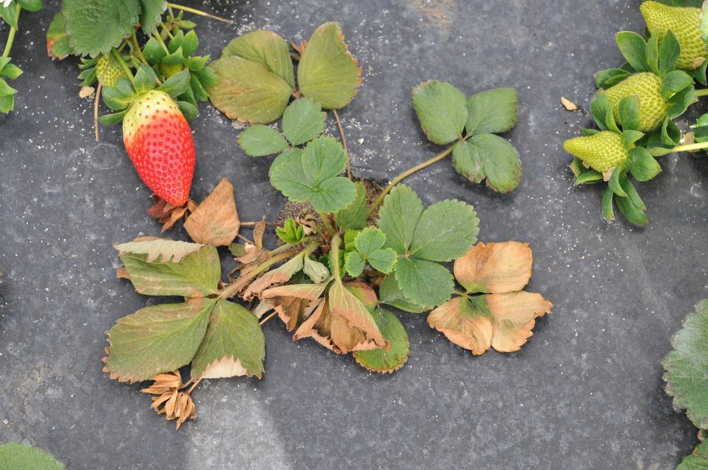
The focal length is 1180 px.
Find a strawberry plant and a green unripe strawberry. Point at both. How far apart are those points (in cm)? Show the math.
Strawberry plant: pixel (319, 235), depth ~ 52.9 cm
Green unripe strawberry: pixel (598, 150), depth ~ 52.9 cm
Gap across the image ~ 13.1 cm
Depth gap = 52.9 - 52.9 = 0.0 cm
Total distance = sqrt(gap across the image**2 + depth gap**2) = sqrt(13.1**2 + 0.0**2) = 13.1 cm
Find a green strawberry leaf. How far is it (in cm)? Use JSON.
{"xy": [156, 339], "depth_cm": 51.3}
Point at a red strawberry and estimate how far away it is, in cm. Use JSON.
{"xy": [160, 145], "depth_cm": 51.7}
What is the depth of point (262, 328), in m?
0.529
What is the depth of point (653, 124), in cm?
53.6
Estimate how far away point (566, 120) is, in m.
0.559
